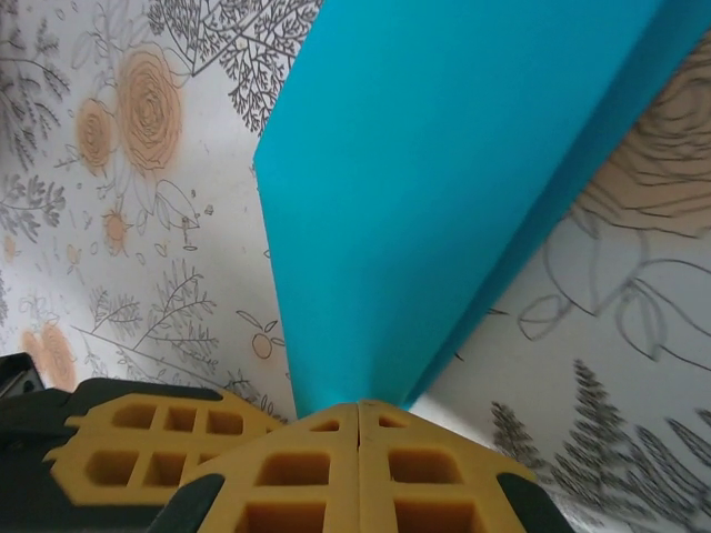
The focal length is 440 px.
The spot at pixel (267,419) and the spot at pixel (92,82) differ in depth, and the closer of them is the spot at pixel (267,419).
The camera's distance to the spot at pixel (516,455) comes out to 9.0 centimeters.
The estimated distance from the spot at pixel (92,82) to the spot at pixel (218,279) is 9.7 centimeters.
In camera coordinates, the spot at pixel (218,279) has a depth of 14.0 centimeters.
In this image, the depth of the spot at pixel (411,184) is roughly 8.0 centimeters.
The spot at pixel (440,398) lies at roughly 9.9 centimeters from the camera.
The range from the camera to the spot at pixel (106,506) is 8.9 centimeters.
